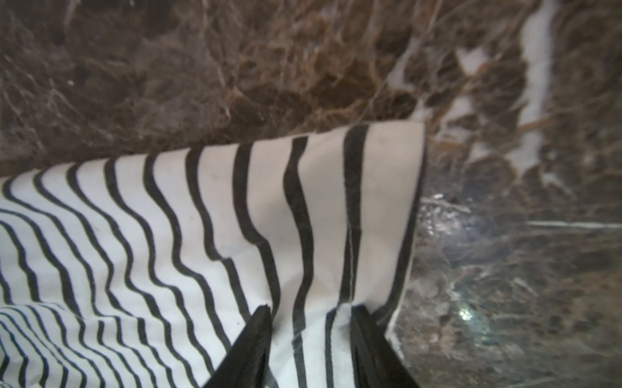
What's the remaining forward stroke to the striped cloth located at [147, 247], in m?
Answer: 0.014 m
Do we move right or left to line up with the striped cloth?
[a] left
[b] right
Answer: [a] left
In this camera frame, is the striped cloth above or below where the gripper is pointing, i.e. should it move up or down?
[a] up
[b] down
Answer: [a] up
